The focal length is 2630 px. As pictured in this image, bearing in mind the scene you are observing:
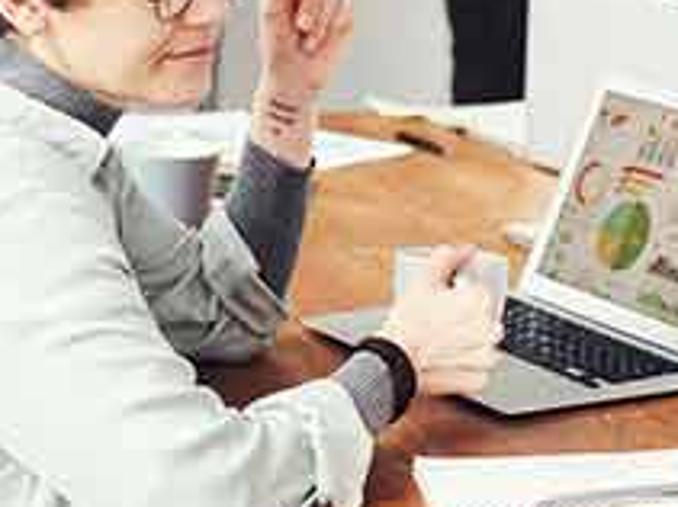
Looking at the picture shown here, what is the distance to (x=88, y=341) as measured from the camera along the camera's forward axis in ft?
5.94

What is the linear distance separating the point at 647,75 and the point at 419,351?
2.66 ft

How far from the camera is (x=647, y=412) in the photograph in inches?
86.2

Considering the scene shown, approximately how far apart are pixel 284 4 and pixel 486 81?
2.74 metres

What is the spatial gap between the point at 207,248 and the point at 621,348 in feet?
1.25

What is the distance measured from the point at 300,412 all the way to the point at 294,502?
3.0 inches

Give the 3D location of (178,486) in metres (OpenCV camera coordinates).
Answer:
(-0.11, 0.16, 1.80)

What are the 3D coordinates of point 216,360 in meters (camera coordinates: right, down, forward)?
(-0.11, 0.09, 2.34)

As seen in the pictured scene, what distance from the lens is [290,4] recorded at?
250 centimetres

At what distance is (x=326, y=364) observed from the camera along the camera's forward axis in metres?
2.34

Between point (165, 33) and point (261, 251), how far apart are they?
466 millimetres

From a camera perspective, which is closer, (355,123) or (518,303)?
(518,303)

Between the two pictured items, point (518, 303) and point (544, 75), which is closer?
point (518, 303)

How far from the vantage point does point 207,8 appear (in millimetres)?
2036

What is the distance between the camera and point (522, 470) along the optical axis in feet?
6.58

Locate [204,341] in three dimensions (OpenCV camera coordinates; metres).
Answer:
(-0.12, 0.08, 2.31)

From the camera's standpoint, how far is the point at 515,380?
2.25 meters

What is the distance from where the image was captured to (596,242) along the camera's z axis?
8.04ft

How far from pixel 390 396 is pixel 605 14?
97cm

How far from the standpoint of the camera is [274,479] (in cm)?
187
